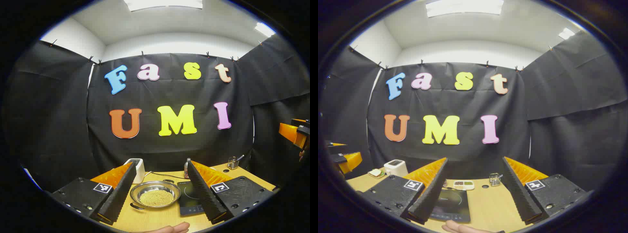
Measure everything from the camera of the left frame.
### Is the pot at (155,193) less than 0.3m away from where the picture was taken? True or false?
false

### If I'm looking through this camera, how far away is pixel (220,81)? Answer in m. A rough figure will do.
It's about 0.92m away.

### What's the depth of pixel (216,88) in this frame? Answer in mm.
That's 916mm.

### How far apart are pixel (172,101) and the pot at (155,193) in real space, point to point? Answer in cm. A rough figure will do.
I get 86cm.

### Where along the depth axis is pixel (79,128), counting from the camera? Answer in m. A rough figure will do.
Looks like 0.78m.

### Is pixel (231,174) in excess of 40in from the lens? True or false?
false

